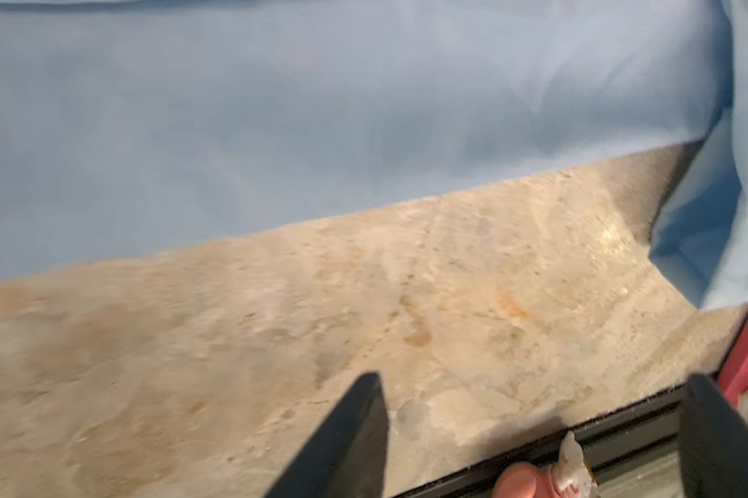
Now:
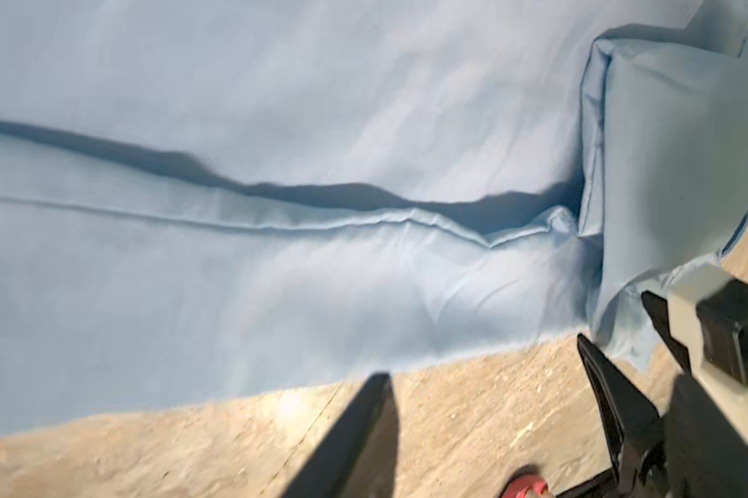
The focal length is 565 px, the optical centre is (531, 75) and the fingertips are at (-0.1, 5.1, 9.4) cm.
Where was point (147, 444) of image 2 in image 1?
[203, 288]
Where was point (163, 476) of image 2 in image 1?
[247, 318]
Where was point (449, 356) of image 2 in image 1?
[571, 156]
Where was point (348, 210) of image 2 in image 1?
out of view
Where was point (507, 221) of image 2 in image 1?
out of view
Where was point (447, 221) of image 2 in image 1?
out of view
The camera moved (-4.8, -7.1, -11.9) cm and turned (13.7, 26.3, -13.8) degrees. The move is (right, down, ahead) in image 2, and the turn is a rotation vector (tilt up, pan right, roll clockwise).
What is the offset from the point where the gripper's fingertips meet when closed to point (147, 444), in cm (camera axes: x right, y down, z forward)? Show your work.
Match in image 1: (203, 288)
Lens distortion: small
Corrected for the turn = (203, 288) rotated by (-13.7, -26.3, 13.8) degrees = (-574, 466)
Shift in x = -574 - 147 = -721 px
Pixels from centre = -574 - 531 = -1105 px
Depth = (focal length · move right - pixels from centre · move ahead) / shift = (565 · (-4.8) - (-1105) · (-11.9)) / (-721) = (-2712 - 13149.5) / (-721) = -15861.5 / (-721) = 22.0 cm
Right of the camera ≈ -15.1 cm
Down from the camera ≈ 13.5 cm
From the fingertips = (right, down, depth) - fingertips = (-15.1, 13.5, 22.0) - (-0.1, 5.1, 9.4) = (-15.0, 8.4, 12.6) cm
Between the fingers? no
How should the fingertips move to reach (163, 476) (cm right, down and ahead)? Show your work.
Match in image 1: (247, 318)
Lens distortion: small
Corrected for the turn = (247, 318) rotated by (-13.7, -26.3, 13.8) degrees = (-480, 528)
Shift in x = -480 - 163 = -643 px
Pixels from centre = -480 - 531 = -1011 px
Depth = (focal length · move right - pixels from centre · move ahead) / shift = (565 · (-4.8) - (-1011) · (-11.9)) / (-643) = (-2712 - 12030.9) / (-643) = -14742.9 / (-643) = 22.9 cm
Right of the camera ≈ -15.0 cm
Down from the camera ≈ 15.2 cm
From the fingertips = (right, down, depth) - fingertips = (-15.0, 15.2, 22.9) - (-0.1, 5.1, 9.4) = (-14.9, 10.1, 13.5) cm
Between the fingers? no
